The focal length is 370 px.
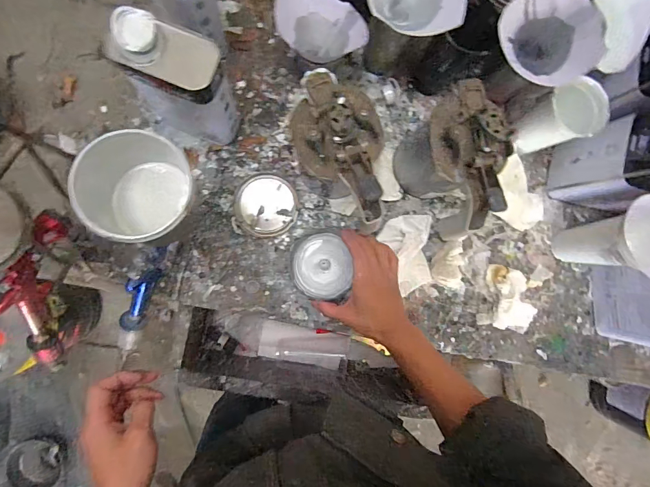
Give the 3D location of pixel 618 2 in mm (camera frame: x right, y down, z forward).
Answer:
(415, -342, 519)

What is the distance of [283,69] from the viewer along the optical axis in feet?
1.903

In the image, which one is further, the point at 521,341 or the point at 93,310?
the point at 93,310

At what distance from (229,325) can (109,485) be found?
0.421 metres

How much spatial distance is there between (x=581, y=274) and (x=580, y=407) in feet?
3.916

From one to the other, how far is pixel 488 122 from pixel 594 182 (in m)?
0.257

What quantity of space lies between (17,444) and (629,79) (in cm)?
184.9

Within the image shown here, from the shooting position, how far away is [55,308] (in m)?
0.492

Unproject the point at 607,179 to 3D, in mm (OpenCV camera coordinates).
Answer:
(407, -92, 528)

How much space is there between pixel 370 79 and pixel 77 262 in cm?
52.5

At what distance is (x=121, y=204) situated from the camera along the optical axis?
38.3cm

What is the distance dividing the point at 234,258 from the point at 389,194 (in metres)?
0.261

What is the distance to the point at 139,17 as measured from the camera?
36.8 centimetres

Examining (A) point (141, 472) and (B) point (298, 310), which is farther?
(B) point (298, 310)

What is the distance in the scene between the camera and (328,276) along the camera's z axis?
535mm

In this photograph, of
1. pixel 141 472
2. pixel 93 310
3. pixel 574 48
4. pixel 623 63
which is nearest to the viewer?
pixel 141 472

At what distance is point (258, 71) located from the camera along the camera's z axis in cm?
57.9

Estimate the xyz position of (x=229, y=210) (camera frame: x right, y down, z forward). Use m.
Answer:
(-0.145, -0.049, 0.553)

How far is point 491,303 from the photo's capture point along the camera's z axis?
0.604m

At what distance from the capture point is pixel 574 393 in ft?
4.827

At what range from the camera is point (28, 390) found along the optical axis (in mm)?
1243

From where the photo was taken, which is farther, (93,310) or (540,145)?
(93,310)

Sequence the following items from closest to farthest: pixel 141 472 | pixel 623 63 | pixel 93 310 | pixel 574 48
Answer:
1. pixel 141 472
2. pixel 574 48
3. pixel 623 63
4. pixel 93 310
